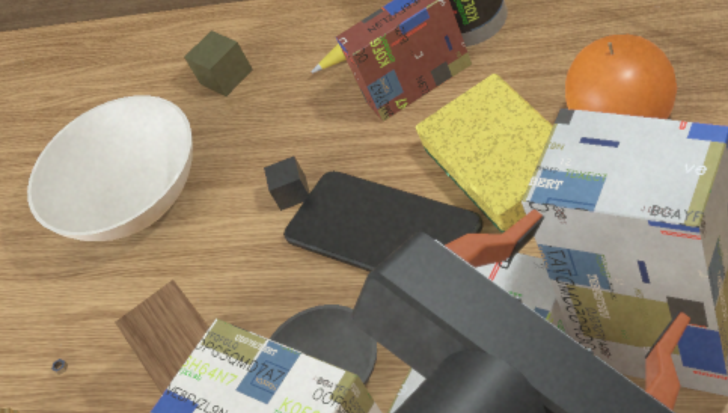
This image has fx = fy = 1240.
Could you figure out which of the spot at pixel (492,360) and the block at (219,64) is farther away?
The block at (219,64)
Could you figure out which of the spot at pixel (606,154) and the bowl at (112,169) is farther away?
The bowl at (112,169)
Could you figure out which of the spot at pixel (541,341) and the cube at (287,183) is farther away?
The cube at (287,183)
Could you figure out which of the spot at pixel (553,294) and the spot at pixel (36,131) is farther away?
The spot at pixel (36,131)
how far is it the cube at (287,183) to the spot at pixel (36,131)
28.8 cm
the camera and the spot at pixel (395,64) more than 50 cm apart?
Yes
Taking 50 cm as the threshold, is the spot at pixel (329,237) beyond it from the camera?
Yes
The block at (219,64) from the bowl at (112,169), distance?
12.3 cm
